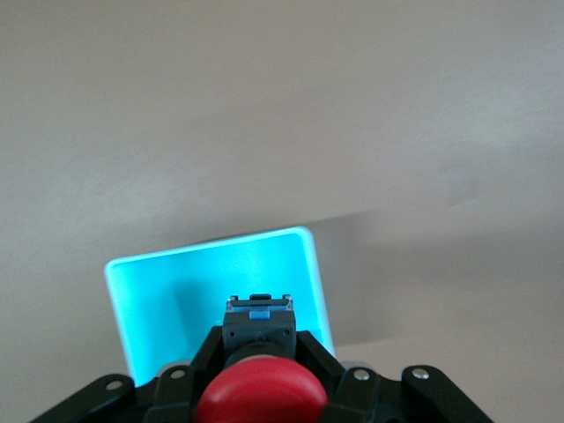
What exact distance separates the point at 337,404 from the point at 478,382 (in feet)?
0.848

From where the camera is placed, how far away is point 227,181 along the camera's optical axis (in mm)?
292

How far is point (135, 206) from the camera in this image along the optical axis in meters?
0.304

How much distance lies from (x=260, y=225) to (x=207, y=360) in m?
0.171

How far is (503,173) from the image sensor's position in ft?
0.870

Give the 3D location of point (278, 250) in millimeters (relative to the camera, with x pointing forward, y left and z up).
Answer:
(292, 6, -30)

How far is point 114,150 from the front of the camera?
30.1cm

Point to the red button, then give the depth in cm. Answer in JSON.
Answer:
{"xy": [259, 397], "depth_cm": 9.6}

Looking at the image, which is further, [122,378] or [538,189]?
[538,189]

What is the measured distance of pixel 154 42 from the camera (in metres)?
0.287

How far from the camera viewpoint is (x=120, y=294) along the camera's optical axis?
240 millimetres

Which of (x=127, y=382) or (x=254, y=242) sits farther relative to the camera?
(x=254, y=242)

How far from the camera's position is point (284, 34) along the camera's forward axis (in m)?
0.274

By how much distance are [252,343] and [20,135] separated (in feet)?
1.046

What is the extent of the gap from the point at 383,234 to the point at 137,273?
19.7 centimetres

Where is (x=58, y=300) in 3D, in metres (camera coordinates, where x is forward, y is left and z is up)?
(0.322, 0.215, -0.082)

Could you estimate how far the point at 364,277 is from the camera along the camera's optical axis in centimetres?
28.7

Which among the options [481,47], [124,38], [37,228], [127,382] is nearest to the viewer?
[127,382]
